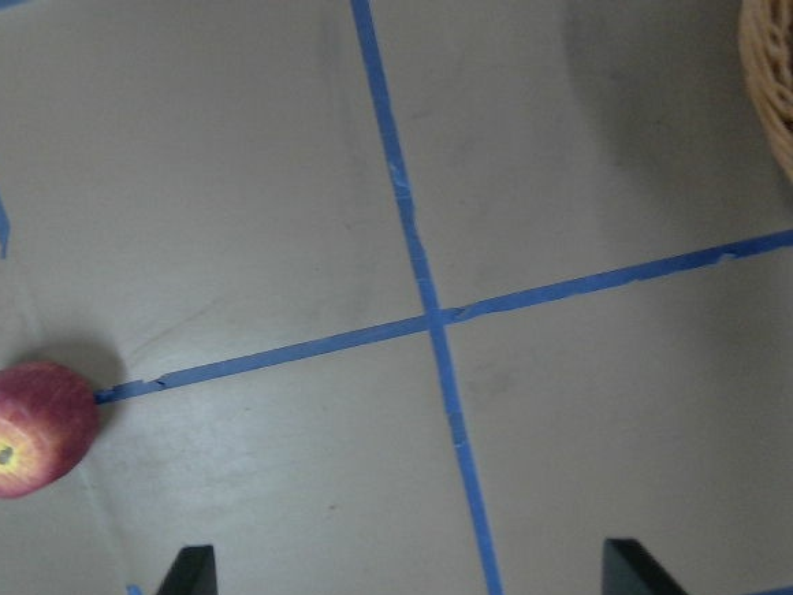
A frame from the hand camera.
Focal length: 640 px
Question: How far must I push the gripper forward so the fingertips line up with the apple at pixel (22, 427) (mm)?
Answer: 187 mm.

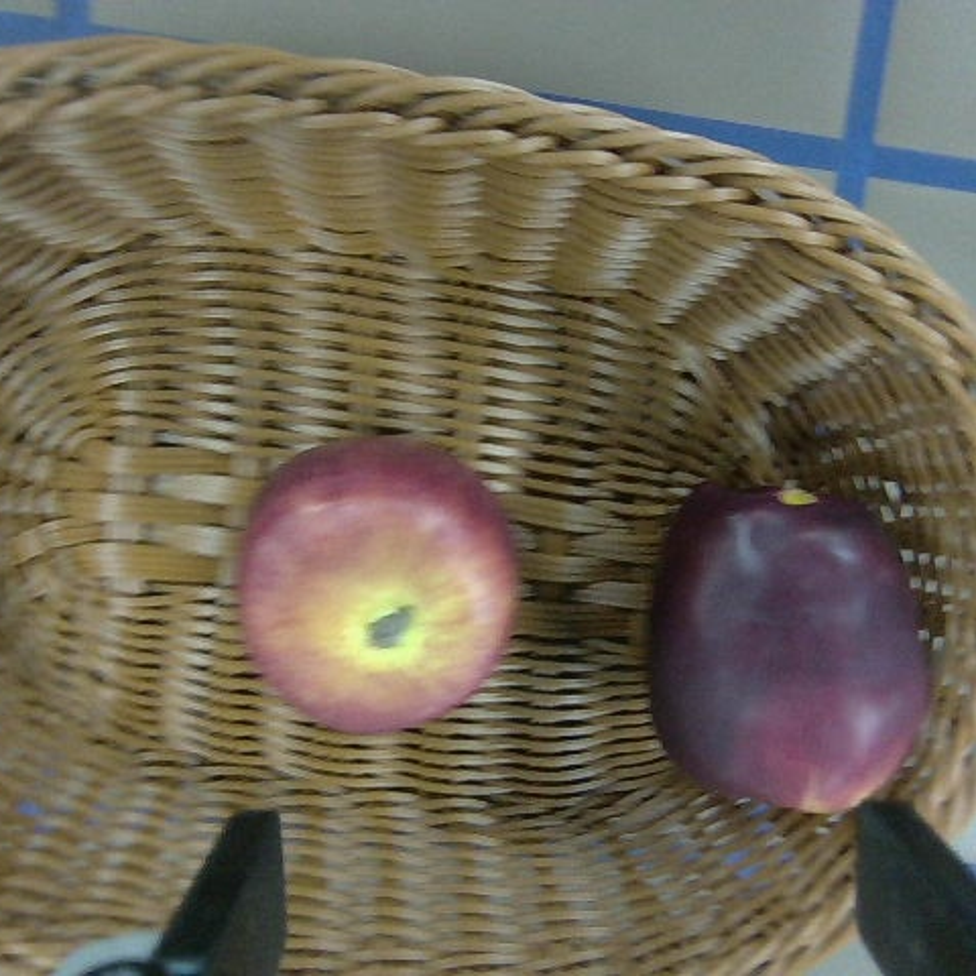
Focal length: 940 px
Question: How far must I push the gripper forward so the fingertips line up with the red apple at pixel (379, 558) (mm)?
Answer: 59 mm.

